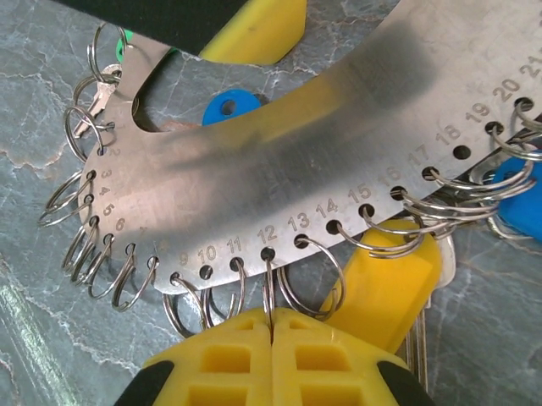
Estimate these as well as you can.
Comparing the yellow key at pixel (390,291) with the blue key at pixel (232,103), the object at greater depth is the blue key.
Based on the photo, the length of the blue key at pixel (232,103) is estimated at 0.019 m.
